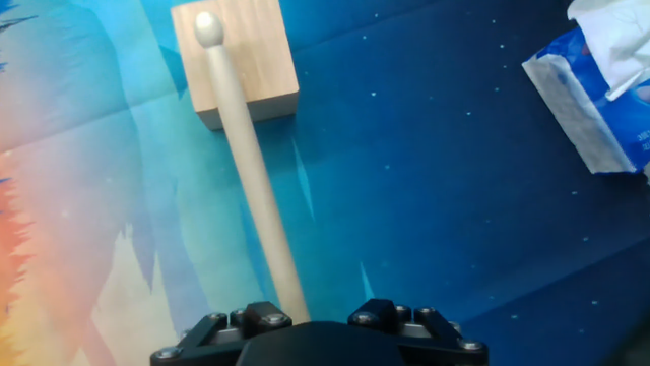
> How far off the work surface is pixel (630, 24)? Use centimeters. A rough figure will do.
6
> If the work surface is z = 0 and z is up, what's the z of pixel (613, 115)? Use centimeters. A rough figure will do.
4
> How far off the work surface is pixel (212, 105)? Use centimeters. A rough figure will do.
6
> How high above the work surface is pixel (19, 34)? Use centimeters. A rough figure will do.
0
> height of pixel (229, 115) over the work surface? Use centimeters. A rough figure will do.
7
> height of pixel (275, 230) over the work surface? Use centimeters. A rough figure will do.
5
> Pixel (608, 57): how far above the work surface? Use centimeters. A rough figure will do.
5
